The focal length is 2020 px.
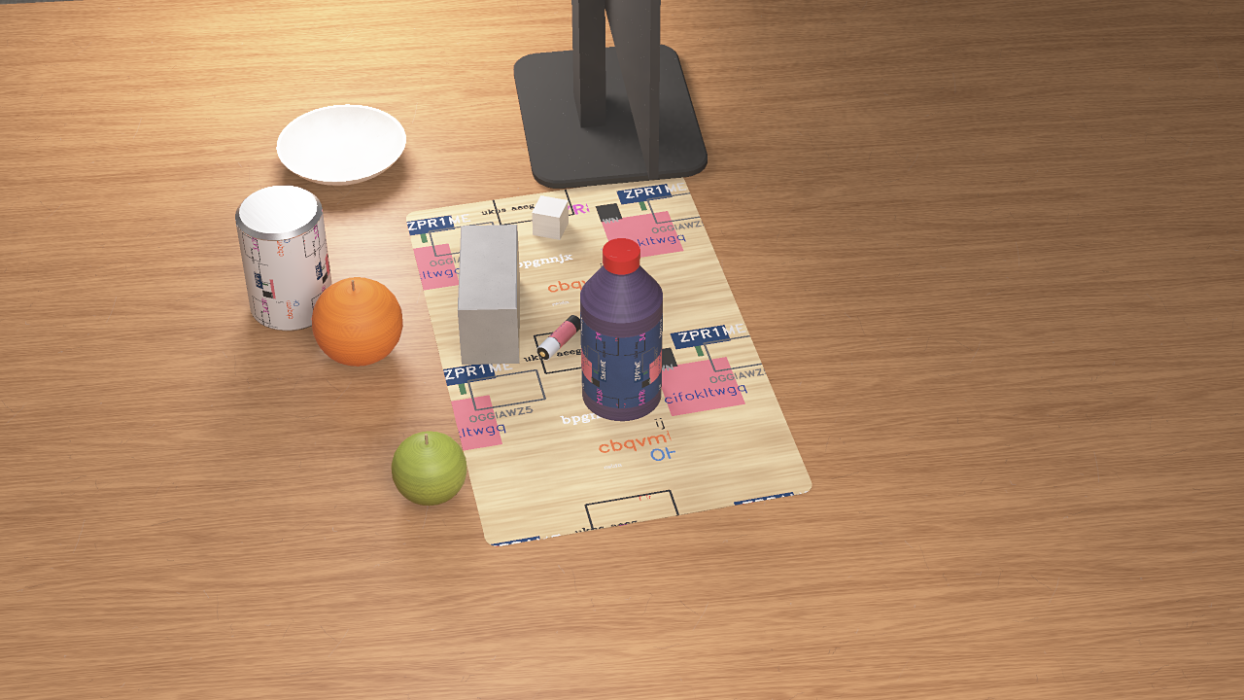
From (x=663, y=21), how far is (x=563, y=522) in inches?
28.51

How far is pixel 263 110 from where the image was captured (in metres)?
2.02

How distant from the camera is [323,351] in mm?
1755

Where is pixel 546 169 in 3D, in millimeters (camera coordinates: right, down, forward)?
(-72, -172, 1930)

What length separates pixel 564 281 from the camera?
1823 millimetres

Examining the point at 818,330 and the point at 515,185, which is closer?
the point at 818,330

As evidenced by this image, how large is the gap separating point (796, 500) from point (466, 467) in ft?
0.87

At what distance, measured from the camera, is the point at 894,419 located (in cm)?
169.1

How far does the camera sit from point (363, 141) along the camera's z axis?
77.71 inches

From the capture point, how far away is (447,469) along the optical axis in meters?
1.59

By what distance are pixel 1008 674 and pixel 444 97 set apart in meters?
0.87

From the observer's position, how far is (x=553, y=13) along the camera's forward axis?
214.9 cm

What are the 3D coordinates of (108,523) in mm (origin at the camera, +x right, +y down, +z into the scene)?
(-408, 138, 1606)

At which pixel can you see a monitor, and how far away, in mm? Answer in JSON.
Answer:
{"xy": [596, 109], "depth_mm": 1968}

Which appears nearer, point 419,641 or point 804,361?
point 419,641

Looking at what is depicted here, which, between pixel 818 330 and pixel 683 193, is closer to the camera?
pixel 818 330

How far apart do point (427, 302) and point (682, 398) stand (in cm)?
25.6

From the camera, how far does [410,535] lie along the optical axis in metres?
1.60

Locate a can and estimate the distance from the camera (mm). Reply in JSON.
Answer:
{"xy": [283, 255], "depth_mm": 1712}
